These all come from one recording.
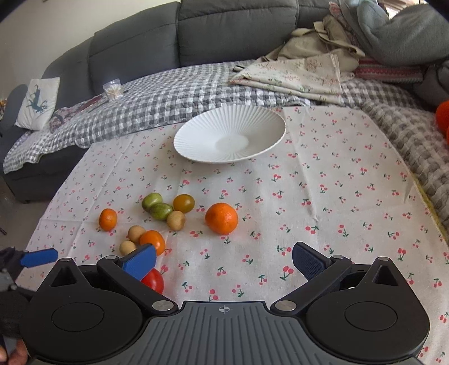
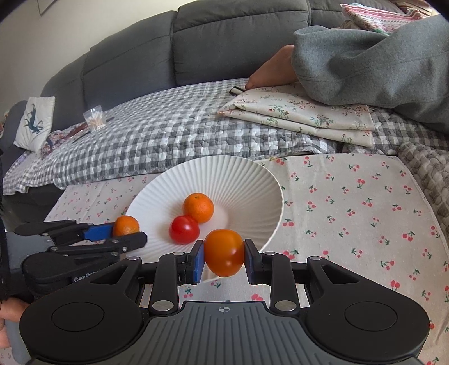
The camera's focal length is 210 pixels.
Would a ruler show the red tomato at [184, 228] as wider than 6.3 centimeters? no
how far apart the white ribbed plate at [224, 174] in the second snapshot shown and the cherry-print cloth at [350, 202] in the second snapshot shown Best guess: 18.9 centimeters.
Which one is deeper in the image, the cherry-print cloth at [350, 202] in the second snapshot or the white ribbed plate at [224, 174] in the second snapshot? The white ribbed plate is more distant.
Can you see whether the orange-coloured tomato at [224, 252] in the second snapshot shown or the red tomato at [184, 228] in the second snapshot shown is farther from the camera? It's the red tomato.
